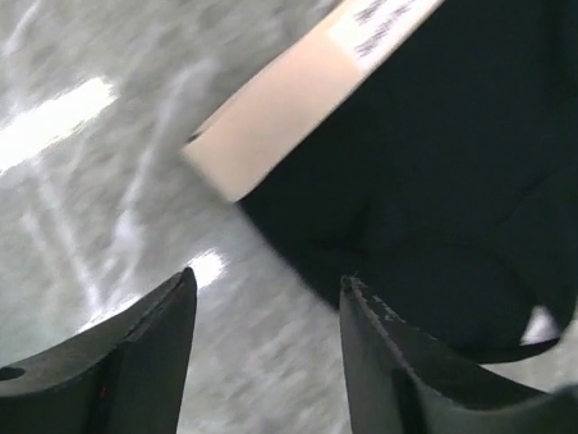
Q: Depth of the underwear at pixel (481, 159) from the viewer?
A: Approximately 28.4cm
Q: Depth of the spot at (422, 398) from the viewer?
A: Approximately 6.3cm
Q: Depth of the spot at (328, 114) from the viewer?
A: Approximately 25.6cm
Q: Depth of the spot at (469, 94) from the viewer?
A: Approximately 27.5cm
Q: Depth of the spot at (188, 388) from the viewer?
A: Approximately 26.8cm
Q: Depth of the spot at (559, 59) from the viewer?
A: Approximately 28.5cm
